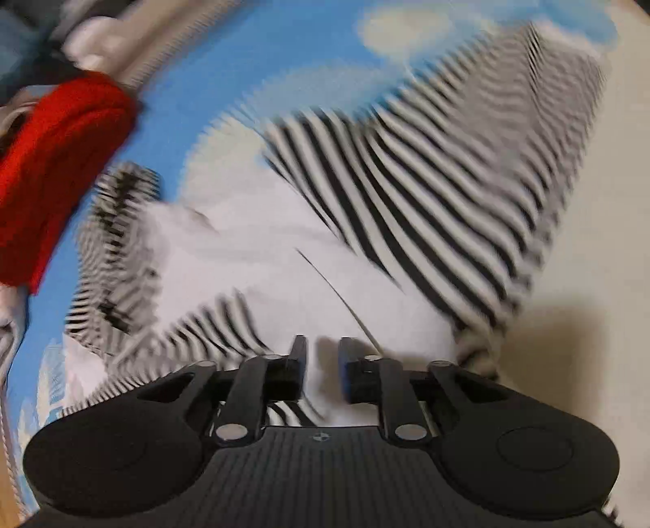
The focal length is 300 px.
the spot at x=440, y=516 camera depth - 1.3 inches
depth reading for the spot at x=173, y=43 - 29.3 inches
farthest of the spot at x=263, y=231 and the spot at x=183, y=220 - the spot at x=183, y=220
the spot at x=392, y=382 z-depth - 3.2 inches
